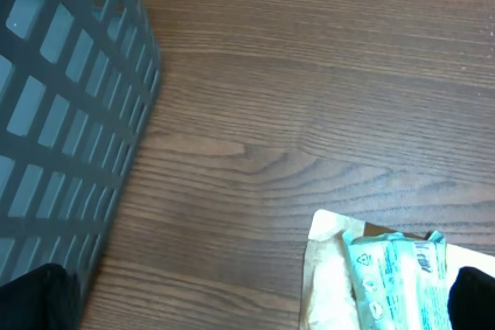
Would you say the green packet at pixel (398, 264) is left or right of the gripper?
right
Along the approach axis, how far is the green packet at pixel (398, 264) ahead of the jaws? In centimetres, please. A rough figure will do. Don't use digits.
fifteen centimetres
